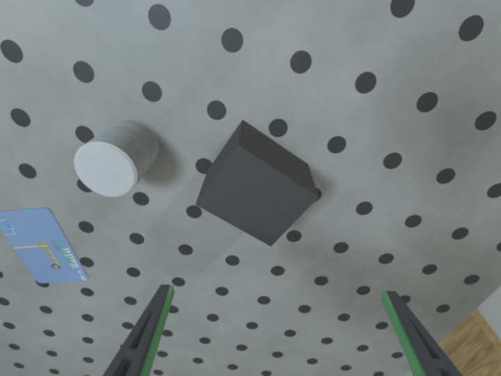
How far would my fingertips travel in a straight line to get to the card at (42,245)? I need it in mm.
245
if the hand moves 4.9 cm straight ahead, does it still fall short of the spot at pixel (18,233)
yes
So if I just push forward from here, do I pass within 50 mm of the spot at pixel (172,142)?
no
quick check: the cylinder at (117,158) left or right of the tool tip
left
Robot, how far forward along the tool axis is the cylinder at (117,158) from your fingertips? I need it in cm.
6.9
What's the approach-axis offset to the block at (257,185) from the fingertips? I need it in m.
0.068
